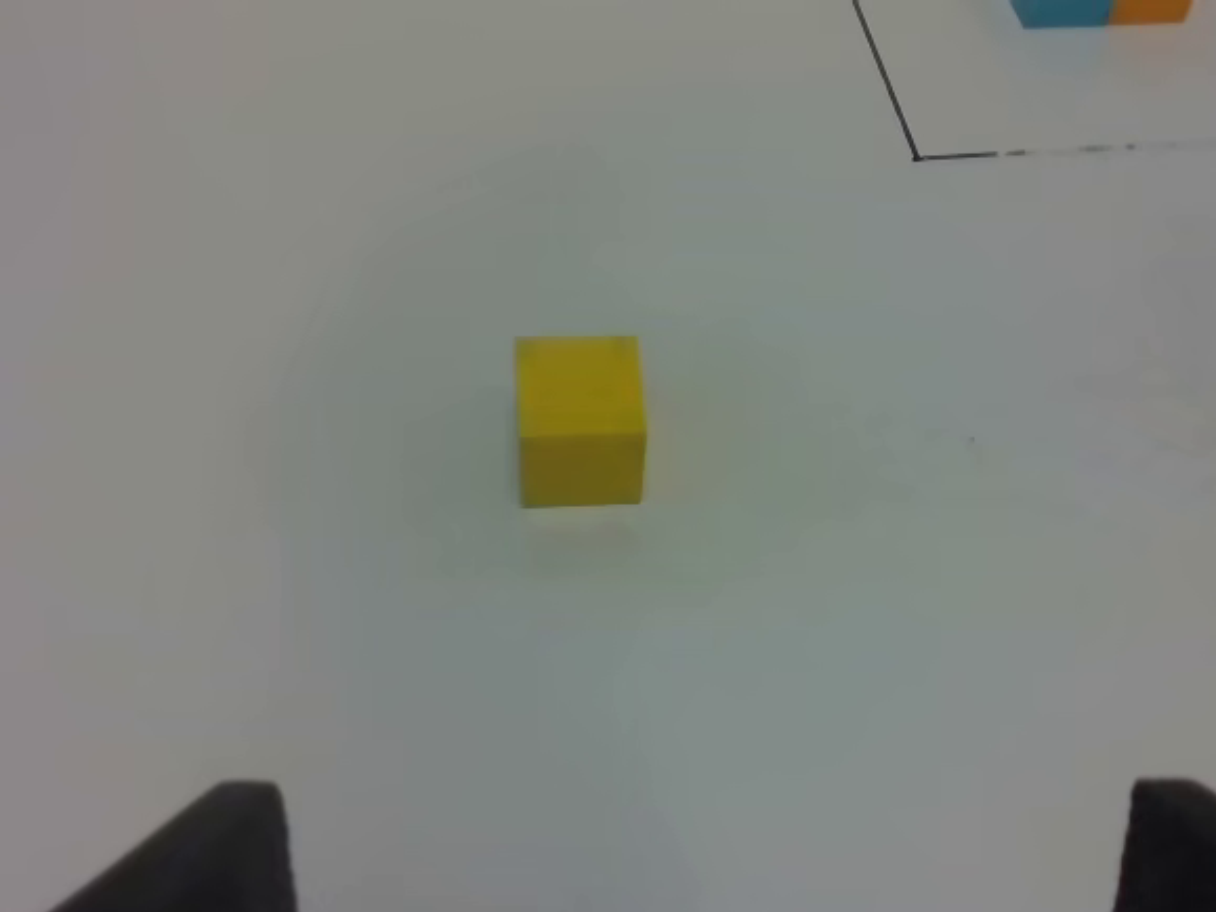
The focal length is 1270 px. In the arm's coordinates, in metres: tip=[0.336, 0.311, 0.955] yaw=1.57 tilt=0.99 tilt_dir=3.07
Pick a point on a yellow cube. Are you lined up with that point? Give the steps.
Yellow cube: at (580, 394)
Where the gripper would land, going straight down: below the picture
Error right in the picture ≈ -0.014 m
Error up in the picture ≈ 0.198 m
Picture right, in the arm's axes = (cos(yaw), sin(yaw)) = (cos(1.57), sin(1.57)) = (0.001, 1.000)
Picture up, in the arm's axes = (-sin(yaw), cos(yaw)) = (-1.000, 0.001)
Move = error right × picture right + error up × picture up = -0.014 × (0.001, 1.000) + 0.198 × (-1.000, 0.001) = (-0.198, -0.014) m
Target = tip + move = (0.336, 0.311) + (-0.198, -0.014) = (0.138, 0.297) m
Length of the move = √((-0.198)² + (-0.014)²) = 0.198 m
Lined up (within 0.02 m)? 0.198 ≥ 0.02, so no
